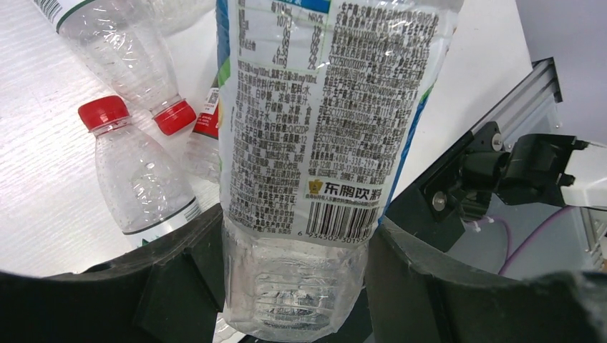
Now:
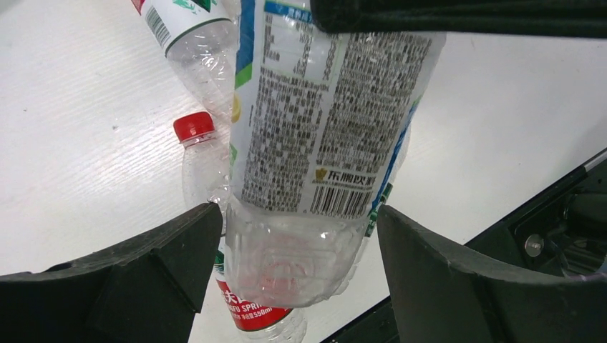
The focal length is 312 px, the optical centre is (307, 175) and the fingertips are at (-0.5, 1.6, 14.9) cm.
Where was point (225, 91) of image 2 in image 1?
[137, 72]
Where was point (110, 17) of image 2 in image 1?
out of view
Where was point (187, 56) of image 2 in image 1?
[87, 32]
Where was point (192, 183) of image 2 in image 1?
[110, 175]
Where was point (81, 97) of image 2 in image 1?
out of view
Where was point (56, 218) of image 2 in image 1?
out of view
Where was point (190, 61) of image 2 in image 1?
[91, 38]
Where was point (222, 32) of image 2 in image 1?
[127, 5]
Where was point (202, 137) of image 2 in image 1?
[116, 124]
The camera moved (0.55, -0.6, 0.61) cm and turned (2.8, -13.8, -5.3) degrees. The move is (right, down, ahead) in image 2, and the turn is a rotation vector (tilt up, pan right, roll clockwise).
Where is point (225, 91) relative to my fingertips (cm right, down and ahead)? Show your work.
Match in image 1: (137, 72)
Lens distortion: small
Without the rotation = (137, 72) rotated by (-2.8, 13.8, 5.3) degrees = (234, 87)
Disparity in x = 234 − 225 = 9 px, too small to triangulate
Depth by eye ≈ 26.2 cm
Right of the camera = (x − centre x) × depth / focal length = (225 − 307) × 26.2 / 312 = -6.9 cm
Down from the camera = (y − centre y) × depth / focal length = (91 − 175) × 26.2 / 312 = -7.1 cm
Offset = (right, down, depth) − fingertips = (-6.9, -7.1, 26.2) − (-0.5, 1.6, 14.9) = (-6.4, -8.7, 11.3) cm
Between the fingers? no
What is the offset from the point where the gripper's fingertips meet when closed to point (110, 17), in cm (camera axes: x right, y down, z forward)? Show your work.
Match in image 1: out of view, so can't triangulate
Depth by eye ≈ 27.5 cm
Right of the camera ≈ -17.7 cm
Down from the camera ≈ -14.1 cm
Offset = (right, down, depth) − fingertips = (-17.7, -14.1, 27.5) − (-0.5, 1.6, 14.9) = (-17.2, -15.7, 12.6) cm
Between the fingers? no
